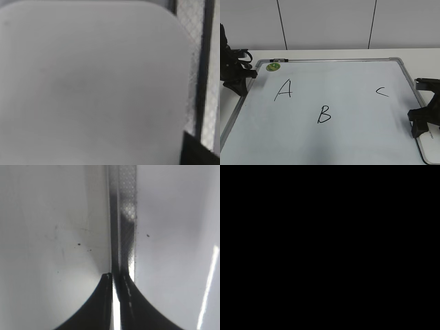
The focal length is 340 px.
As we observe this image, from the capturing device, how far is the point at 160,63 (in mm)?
97

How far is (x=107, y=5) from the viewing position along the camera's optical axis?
92mm

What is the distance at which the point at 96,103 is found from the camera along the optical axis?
0.10 meters

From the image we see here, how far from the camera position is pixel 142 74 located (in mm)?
98

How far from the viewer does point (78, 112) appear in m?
0.10

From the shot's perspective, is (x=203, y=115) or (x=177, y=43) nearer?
(x=177, y=43)

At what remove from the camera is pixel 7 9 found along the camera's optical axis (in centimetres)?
9.1

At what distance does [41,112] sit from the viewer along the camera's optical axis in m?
0.10

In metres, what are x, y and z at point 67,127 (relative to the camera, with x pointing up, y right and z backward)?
(-0.013, -0.013, -0.099)

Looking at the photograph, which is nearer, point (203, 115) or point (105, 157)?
point (105, 157)

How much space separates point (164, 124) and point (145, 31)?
28 mm

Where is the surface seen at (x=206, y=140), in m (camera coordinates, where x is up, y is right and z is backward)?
(-0.024, 0.039, -0.142)

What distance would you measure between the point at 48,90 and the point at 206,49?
0.205 ft

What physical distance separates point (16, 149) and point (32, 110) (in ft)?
0.04

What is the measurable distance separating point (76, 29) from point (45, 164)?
0.04 m

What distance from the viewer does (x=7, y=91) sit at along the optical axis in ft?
0.31

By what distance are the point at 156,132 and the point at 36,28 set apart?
46mm

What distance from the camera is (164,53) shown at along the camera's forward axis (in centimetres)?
9.7

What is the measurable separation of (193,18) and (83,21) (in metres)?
0.05

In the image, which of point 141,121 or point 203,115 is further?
point 203,115

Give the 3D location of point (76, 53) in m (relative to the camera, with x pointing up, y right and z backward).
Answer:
(0.008, -0.009, -0.094)
